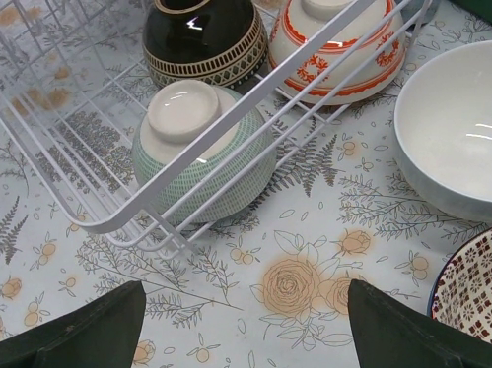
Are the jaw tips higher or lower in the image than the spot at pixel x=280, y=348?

higher

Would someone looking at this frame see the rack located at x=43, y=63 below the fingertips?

no

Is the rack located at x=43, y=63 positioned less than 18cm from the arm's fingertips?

no

